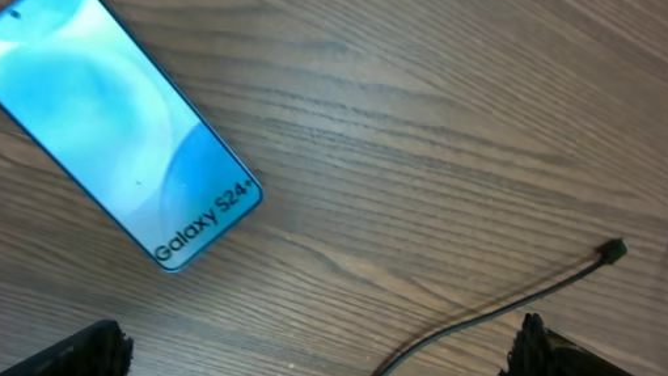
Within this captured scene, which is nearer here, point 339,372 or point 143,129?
point 143,129

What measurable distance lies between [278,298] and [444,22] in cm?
20.7

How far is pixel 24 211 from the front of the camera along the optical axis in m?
0.230

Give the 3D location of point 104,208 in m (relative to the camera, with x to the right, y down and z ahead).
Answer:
(-0.128, 0.012, 0.233)

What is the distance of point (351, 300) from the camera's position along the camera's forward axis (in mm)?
286

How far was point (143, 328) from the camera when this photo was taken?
0.255 meters

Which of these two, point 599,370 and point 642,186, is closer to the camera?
point 599,370

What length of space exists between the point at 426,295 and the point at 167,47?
230mm

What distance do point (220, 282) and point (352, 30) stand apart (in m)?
0.175

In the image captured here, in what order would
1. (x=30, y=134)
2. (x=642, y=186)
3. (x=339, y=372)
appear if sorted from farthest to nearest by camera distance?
(x=642, y=186) → (x=339, y=372) → (x=30, y=134)

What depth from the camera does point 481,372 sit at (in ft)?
1.054

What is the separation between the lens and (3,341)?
23.7 cm

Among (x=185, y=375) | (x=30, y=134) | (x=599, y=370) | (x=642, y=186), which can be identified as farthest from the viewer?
(x=642, y=186)

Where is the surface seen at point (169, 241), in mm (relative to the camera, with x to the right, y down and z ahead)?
(-95, 31, 243)

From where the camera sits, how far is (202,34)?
0.241m

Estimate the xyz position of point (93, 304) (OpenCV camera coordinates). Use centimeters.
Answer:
(-14.2, 6.9, 24.6)

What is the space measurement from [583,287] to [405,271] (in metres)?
0.153

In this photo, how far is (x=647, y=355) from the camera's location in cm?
36.2

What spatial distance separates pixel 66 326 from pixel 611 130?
0.392 meters

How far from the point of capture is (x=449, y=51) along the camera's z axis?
10.96 inches

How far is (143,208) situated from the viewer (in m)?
0.237

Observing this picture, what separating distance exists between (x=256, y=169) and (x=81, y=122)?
0.317ft

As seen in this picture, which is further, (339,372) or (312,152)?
(339,372)
